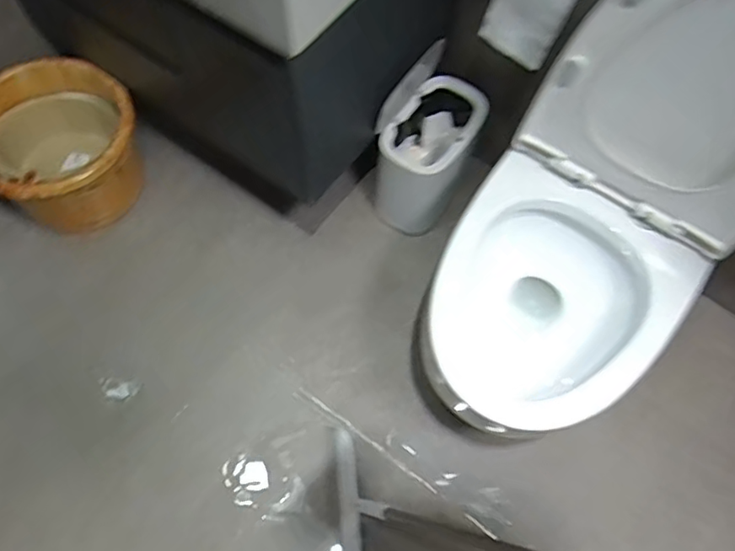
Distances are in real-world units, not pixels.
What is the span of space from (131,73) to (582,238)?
101.8cm

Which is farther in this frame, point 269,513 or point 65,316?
point 65,316

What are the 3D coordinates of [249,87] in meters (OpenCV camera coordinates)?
(-0.190, -0.305, 0.939)

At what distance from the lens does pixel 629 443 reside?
1.43 meters

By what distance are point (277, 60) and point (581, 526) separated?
1.24 metres

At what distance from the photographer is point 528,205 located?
1157 millimetres

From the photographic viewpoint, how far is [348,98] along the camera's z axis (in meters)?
1.05

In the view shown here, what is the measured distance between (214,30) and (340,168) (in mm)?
396

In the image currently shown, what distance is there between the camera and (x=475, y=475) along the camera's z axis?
4.633 ft

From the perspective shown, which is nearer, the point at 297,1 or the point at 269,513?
the point at 297,1

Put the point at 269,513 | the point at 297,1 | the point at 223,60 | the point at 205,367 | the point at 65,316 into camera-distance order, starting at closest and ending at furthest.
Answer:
the point at 297,1, the point at 223,60, the point at 269,513, the point at 205,367, the point at 65,316

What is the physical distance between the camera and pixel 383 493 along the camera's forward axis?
123.7 centimetres

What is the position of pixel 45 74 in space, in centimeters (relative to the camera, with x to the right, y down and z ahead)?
(-74.3, -46.5, 134.1)

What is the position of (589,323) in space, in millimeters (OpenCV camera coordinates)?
(467, 102, 1219)

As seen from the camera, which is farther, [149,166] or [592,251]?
[149,166]

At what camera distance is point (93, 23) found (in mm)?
1184

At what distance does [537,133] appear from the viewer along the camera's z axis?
1.05 meters

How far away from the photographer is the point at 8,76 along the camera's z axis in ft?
4.33

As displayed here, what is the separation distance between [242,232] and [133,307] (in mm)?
308

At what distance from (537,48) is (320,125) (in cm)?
41.8

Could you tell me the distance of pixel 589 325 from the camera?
3.999 feet

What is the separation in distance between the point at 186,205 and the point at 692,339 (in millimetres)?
1298

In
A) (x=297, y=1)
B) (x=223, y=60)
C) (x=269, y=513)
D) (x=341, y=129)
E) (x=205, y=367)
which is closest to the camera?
(x=297, y=1)
